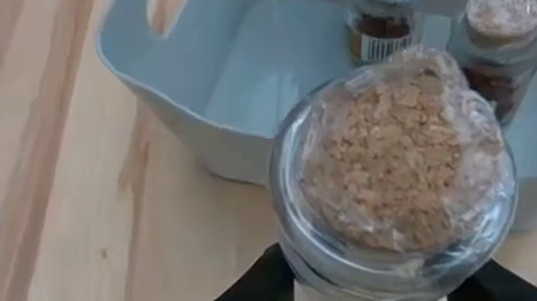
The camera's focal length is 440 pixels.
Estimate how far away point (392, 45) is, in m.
0.213
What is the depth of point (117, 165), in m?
0.220
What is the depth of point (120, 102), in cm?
23.7
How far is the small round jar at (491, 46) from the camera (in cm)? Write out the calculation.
Actual size ≈ 3.8 cm
Opposite edges: (453, 28), (535, 68)
Apparent size = √((535 - 453)² + (68 - 28)²) = 91 px
Distance = focal length · actual size / apparent size = 440 · 3.8 / 91 = 18.4 cm
